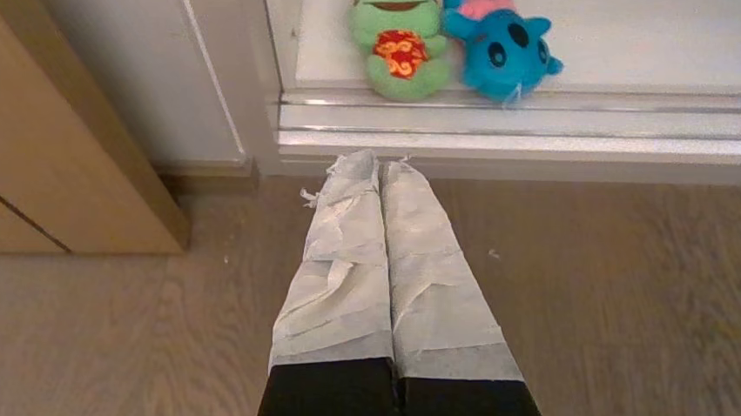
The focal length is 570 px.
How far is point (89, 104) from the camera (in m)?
0.467
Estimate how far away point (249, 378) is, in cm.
70.2
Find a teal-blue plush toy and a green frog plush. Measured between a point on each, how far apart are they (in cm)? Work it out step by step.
Teal-blue plush toy: pixel (511, 60), depth ~ 68.8 cm
Green frog plush: pixel (394, 12), depth ~ 73.4 cm
Offset in the image plane ~ 15.4 cm
Depth offset = 73.4 - 68.8 = 4.6 cm
Distance = sqrt(offset in the image plane**2 + depth offset**2) = sqrt(15.4**2 + 4.6**2) = 16.1 cm
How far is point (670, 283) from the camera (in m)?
0.725
